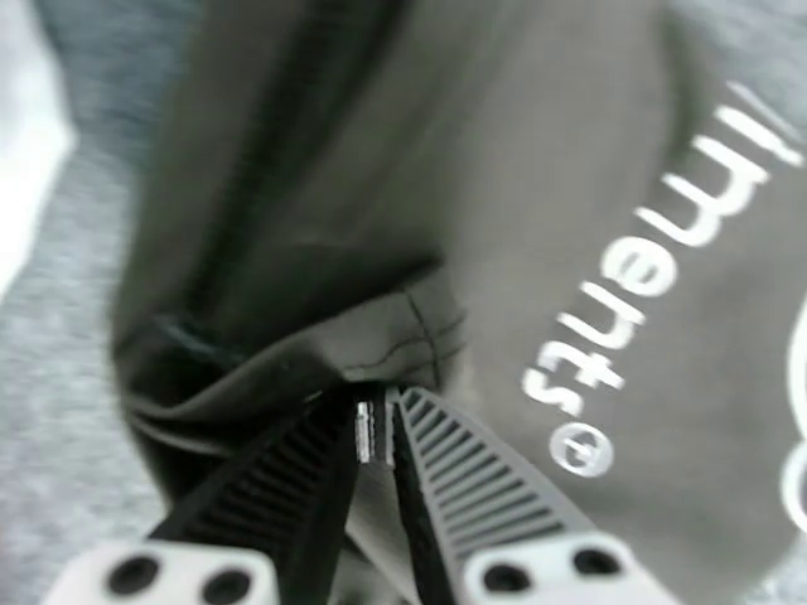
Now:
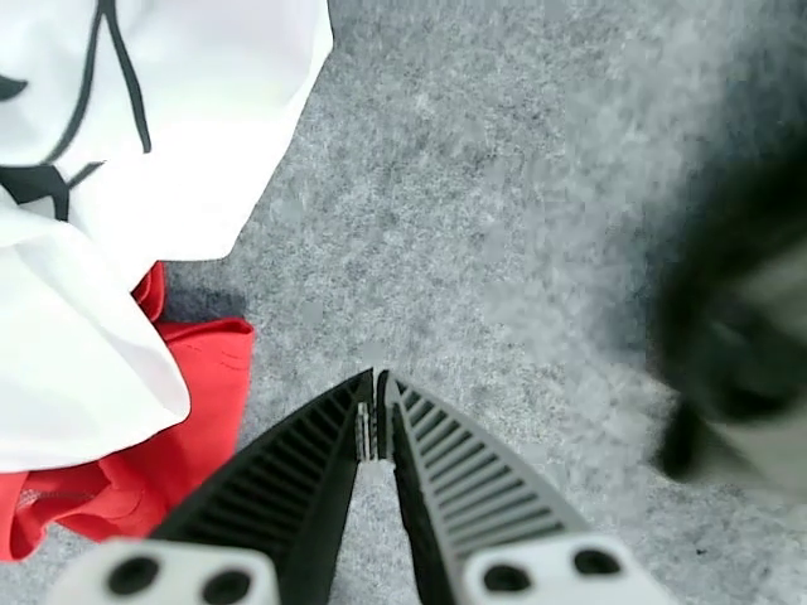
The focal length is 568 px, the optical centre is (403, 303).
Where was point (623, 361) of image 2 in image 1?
hidden
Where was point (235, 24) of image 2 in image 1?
out of view
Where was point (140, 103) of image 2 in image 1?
out of view
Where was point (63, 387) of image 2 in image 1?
out of view
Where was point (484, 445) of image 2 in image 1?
on the gripper
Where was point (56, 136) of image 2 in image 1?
out of view
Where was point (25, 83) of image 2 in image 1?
out of view
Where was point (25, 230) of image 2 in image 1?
out of view
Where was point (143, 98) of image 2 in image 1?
out of view
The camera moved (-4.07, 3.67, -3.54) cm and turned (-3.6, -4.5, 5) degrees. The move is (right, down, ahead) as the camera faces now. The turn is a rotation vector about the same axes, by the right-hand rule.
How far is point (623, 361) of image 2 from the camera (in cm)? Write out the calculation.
In image 1: hidden, so can't triangulate
Estimated depth ≈ 21.0 cm
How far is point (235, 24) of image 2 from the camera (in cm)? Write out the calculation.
In image 1: out of view, so can't triangulate
Estimated depth ≈ 14.1 cm
